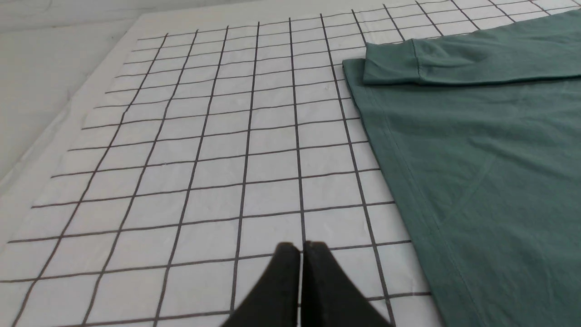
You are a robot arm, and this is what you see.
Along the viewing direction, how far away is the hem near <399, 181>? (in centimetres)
32.3
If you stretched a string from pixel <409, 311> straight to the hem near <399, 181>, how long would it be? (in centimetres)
11.2
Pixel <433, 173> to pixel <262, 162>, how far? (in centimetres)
14.3
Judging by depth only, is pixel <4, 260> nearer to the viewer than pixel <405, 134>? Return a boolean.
true
